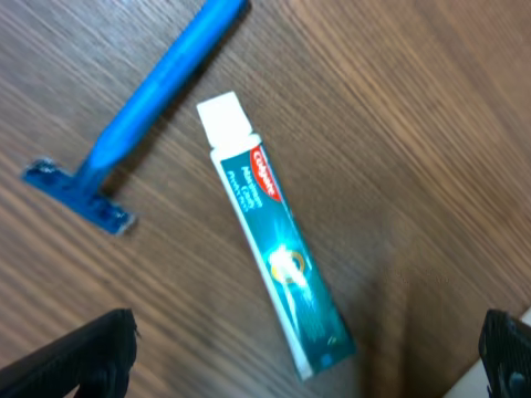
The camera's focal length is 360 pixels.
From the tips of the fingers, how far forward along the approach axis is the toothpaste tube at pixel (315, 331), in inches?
Roughly 2 inches ahead of the tips.
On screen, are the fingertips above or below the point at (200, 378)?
The fingertips appear above the point at (200, 378) in the 2D image.
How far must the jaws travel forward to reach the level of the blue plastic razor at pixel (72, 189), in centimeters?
Approximately 5 centimeters.
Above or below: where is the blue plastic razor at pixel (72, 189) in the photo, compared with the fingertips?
In the photo, the blue plastic razor at pixel (72, 189) is above the fingertips.
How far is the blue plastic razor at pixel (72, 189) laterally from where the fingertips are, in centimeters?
9 centimeters left, more or less.
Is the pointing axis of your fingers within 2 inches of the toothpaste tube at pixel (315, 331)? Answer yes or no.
No
